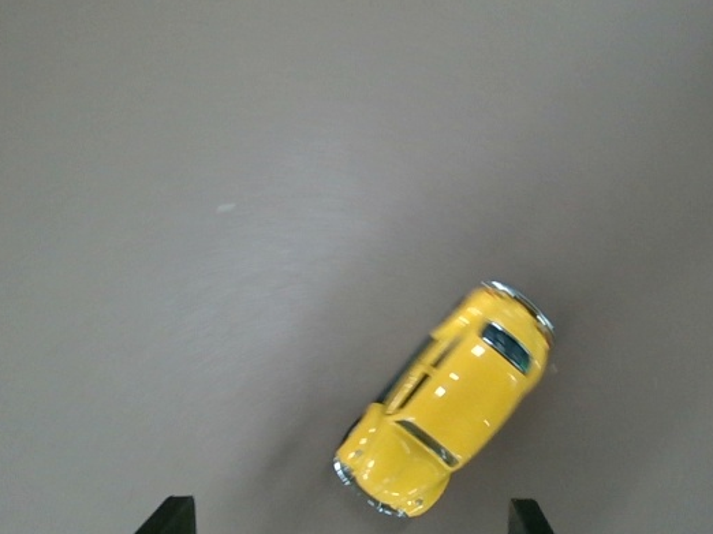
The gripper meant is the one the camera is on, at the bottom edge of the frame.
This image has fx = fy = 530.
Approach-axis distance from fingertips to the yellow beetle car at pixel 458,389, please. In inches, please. 1.8 inches
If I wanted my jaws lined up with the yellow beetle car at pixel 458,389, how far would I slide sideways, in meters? right 0.038 meters
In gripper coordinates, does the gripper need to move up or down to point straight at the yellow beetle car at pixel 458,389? up
